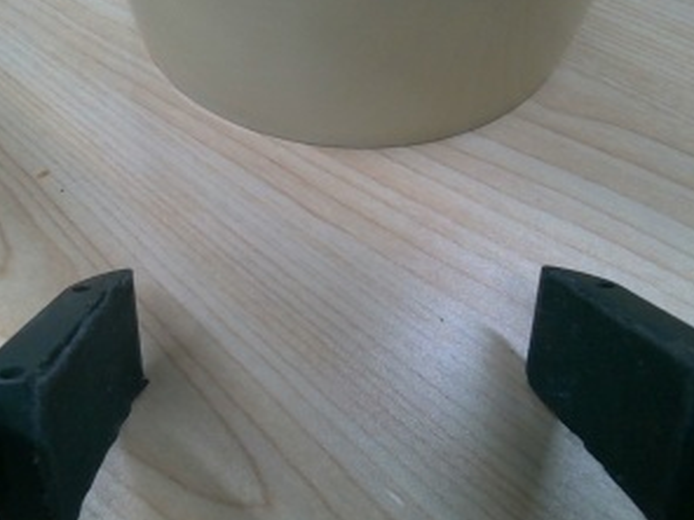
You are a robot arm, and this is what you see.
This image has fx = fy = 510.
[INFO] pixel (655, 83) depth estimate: 15.3 cm
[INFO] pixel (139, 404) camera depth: 9.6 cm
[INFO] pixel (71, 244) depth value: 11.1 cm
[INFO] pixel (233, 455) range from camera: 9.3 cm
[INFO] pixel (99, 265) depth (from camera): 10.9 cm
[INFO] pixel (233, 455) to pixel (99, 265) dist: 5.2 cm
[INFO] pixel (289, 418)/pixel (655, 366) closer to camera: pixel (655, 366)
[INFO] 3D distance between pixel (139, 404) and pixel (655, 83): 16.0 cm
